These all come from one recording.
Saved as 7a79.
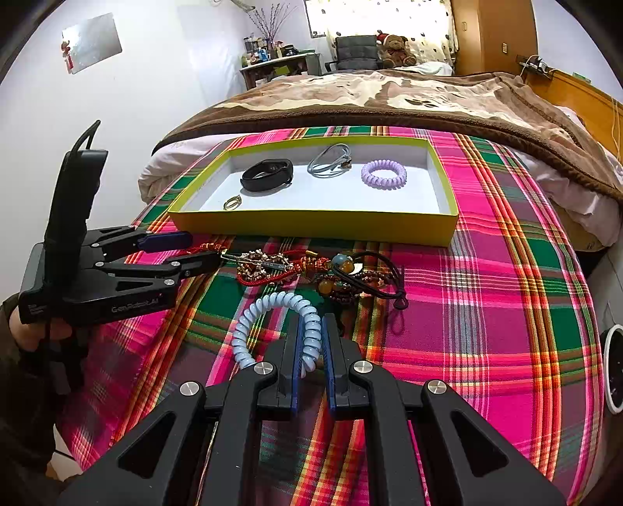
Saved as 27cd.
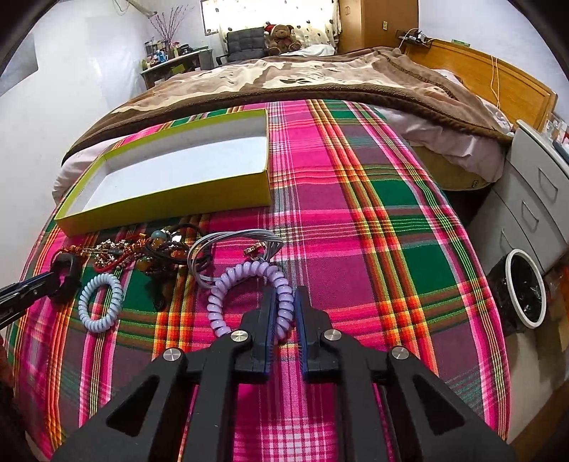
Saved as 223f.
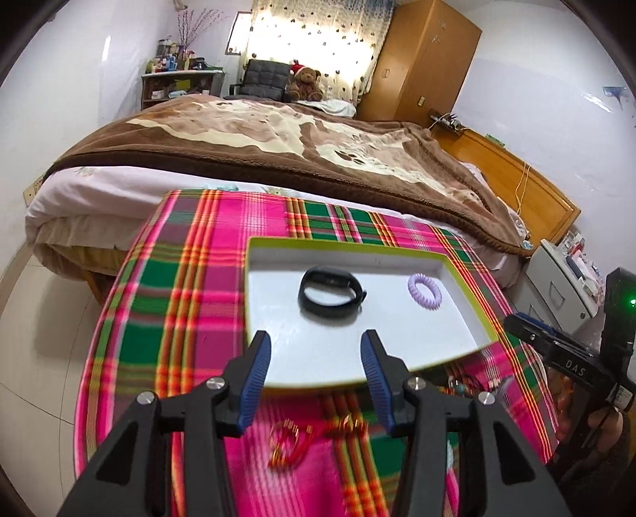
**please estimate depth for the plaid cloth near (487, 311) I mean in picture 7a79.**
5.2 inches.

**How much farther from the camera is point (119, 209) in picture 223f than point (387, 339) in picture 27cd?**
10.1 inches.

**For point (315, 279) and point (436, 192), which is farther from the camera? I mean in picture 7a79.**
Point (436, 192).

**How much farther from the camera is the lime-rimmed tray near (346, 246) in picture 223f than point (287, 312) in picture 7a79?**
4.4 inches.

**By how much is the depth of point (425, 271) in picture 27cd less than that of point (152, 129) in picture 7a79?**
41.4 inches.

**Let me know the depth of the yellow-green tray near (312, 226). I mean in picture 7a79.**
7.6 inches.

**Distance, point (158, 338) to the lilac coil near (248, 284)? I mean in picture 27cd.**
2.8 inches.

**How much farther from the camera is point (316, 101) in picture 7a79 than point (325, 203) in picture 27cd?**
22.8 inches.

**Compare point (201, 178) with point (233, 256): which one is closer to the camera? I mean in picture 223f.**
Point (233, 256).

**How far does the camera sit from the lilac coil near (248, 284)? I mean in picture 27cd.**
5.3 inches.

